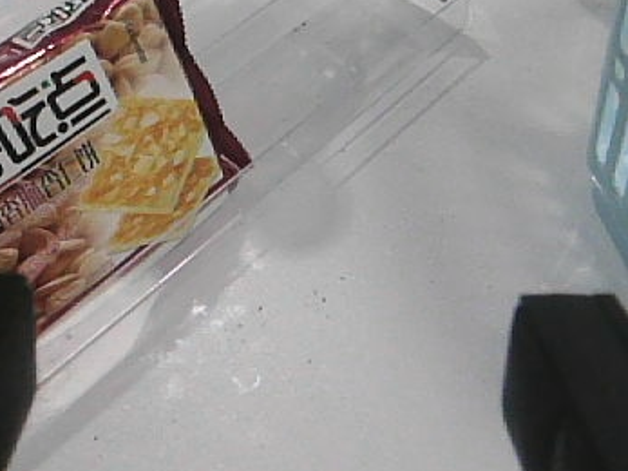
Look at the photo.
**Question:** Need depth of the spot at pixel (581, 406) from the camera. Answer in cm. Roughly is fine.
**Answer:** Roughly 9 cm.

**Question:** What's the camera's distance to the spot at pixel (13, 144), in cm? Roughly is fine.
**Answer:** Approximately 34 cm.

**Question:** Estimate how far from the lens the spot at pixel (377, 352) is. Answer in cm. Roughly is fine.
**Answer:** Depth: 41 cm.

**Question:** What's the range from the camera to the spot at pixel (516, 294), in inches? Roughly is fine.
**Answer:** Its depth is about 17 in.

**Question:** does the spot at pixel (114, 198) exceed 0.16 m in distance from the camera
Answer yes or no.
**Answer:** yes

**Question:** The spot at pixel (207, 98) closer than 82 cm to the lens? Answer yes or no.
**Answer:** yes

